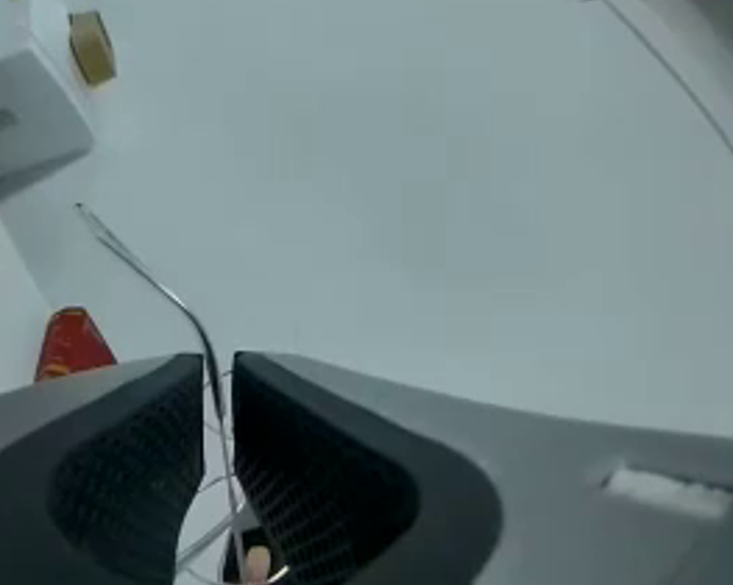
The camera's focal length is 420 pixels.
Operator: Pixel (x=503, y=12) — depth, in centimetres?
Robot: 91.6 centimetres.
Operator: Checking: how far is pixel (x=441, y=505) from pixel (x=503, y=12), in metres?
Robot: 1.148 metres.
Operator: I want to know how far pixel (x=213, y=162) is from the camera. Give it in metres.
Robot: 0.713 metres.
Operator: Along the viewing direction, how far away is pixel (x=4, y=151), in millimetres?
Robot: 559 millimetres.
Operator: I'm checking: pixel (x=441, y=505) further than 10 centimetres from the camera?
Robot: No.
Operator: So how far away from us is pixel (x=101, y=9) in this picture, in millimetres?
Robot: 743 millimetres.
